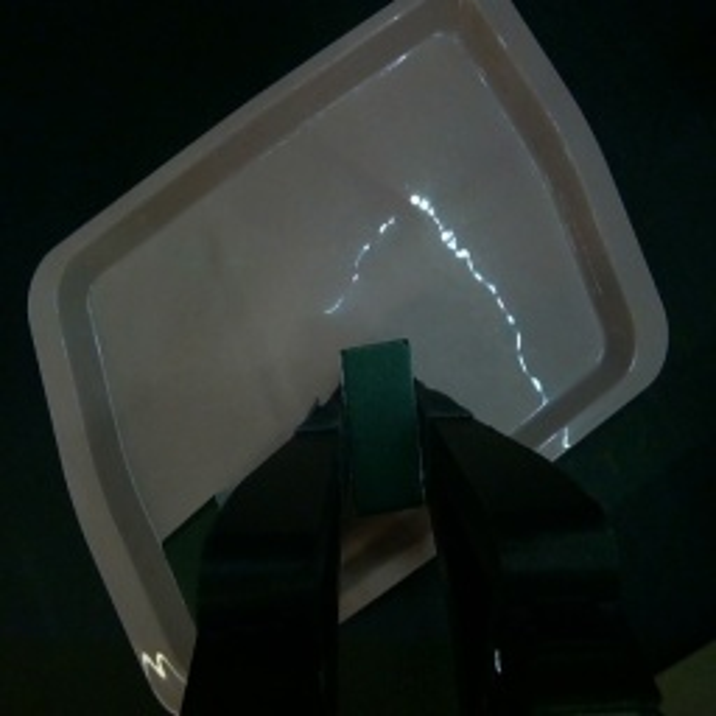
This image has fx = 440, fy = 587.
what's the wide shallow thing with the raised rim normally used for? Holding or carrying items
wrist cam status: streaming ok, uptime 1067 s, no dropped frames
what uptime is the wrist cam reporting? 1067 s
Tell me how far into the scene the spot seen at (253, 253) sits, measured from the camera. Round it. 18 centimetres.
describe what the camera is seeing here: A dark two-fingered gripper holds a green block over a pale, shiny tray on a dark surface in dim light.
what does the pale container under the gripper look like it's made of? It looks like smooth, shiny plastic.
